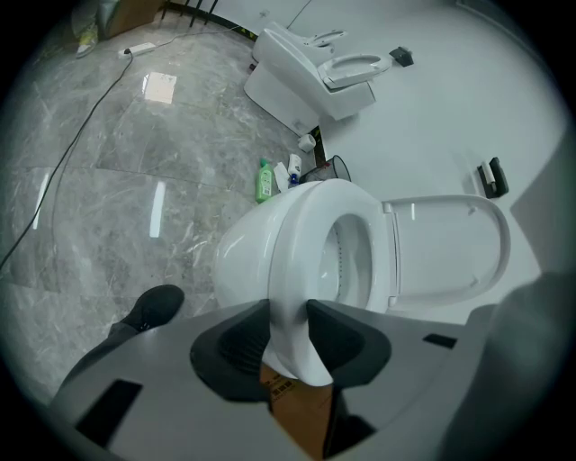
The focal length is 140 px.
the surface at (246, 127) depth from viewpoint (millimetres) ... 617
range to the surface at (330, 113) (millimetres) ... 708
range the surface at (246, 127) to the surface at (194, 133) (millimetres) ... 294
